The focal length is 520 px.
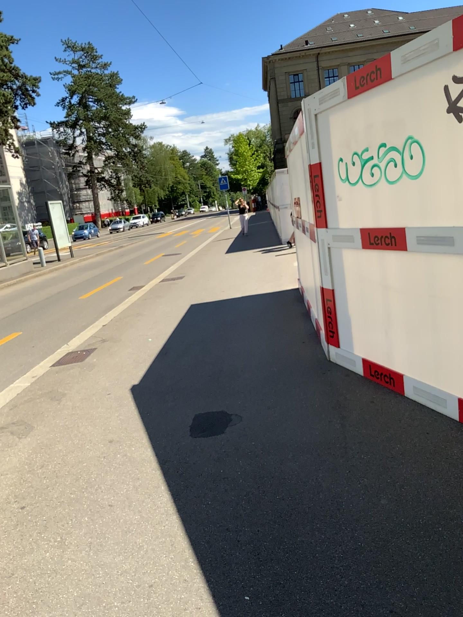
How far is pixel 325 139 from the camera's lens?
151 inches

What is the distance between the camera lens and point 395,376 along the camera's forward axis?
141 inches

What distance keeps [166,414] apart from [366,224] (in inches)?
76.8

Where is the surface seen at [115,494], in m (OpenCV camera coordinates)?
(-0.63, 1.01, 2.80)

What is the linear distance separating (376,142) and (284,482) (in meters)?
2.13

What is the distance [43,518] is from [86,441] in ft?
2.98

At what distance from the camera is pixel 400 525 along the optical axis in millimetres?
2191

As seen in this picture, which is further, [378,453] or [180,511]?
[378,453]

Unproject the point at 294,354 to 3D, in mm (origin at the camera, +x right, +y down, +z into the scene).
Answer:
(569, 439, 4766)

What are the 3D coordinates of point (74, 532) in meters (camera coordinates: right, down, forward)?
(-0.76, 1.09, 2.49)

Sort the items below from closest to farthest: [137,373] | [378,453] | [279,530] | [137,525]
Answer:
[279,530], [137,525], [378,453], [137,373]

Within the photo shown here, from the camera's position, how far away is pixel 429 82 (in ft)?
8.84

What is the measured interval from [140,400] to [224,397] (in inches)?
27.8

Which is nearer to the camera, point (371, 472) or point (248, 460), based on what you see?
point (371, 472)

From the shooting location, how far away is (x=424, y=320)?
3166mm

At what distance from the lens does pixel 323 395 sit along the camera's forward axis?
12.2 ft

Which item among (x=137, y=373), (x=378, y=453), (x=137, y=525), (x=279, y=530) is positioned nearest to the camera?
(x=279, y=530)

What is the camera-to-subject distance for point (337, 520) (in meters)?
2.28

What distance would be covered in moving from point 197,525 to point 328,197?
2618mm

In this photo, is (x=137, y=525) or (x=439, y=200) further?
(x=439, y=200)

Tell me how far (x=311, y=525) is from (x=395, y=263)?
5.86 feet

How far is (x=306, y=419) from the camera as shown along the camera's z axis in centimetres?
336

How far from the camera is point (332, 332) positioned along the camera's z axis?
4426mm
